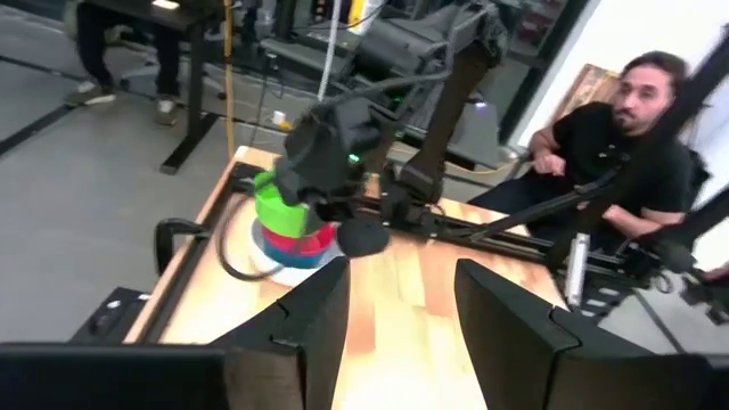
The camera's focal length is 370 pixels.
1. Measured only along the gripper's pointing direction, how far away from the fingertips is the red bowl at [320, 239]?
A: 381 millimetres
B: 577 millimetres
A
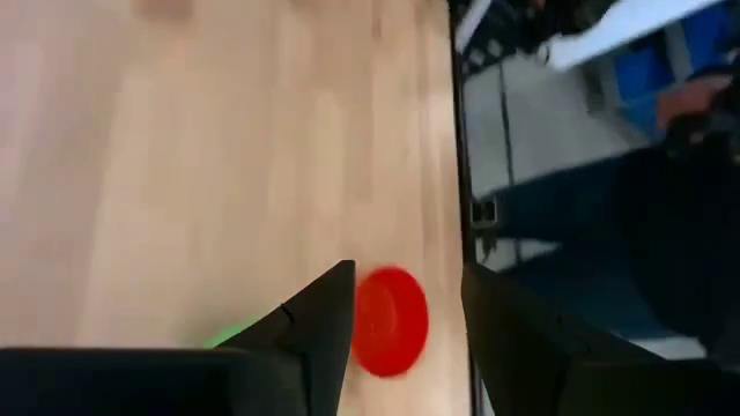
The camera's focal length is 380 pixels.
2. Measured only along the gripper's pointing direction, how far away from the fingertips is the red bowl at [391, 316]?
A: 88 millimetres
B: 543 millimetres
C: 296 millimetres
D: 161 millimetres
C
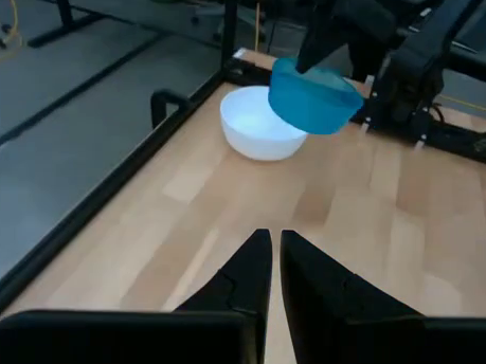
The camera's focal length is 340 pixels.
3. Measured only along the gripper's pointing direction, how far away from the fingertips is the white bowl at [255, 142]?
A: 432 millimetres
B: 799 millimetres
A
